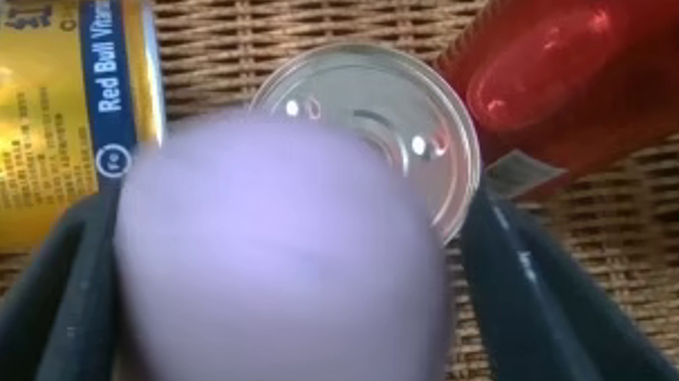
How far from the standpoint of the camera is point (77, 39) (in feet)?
0.55

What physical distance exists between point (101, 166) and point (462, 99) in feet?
0.34

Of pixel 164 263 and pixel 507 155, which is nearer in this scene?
pixel 164 263

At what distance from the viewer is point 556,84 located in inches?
7.15

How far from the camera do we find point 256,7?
25.3 cm

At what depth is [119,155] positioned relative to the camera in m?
0.17

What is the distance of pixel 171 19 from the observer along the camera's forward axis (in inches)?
9.68

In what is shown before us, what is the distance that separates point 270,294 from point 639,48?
0.10 m

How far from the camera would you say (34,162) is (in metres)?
0.16

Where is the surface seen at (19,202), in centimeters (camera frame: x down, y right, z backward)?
(0.3, -7.6, -16.5)

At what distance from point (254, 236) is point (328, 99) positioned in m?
0.10

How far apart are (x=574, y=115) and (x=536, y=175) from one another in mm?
32

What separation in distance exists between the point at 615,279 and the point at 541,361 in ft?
0.51

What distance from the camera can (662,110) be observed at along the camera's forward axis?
17.1cm

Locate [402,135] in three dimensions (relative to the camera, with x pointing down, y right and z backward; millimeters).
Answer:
(-15, 16, -205)

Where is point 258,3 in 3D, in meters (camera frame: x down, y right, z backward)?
(-0.064, -0.029, -0.256)

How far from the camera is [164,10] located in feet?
0.81

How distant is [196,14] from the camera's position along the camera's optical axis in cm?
24.9

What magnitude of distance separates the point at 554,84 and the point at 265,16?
0.363 ft
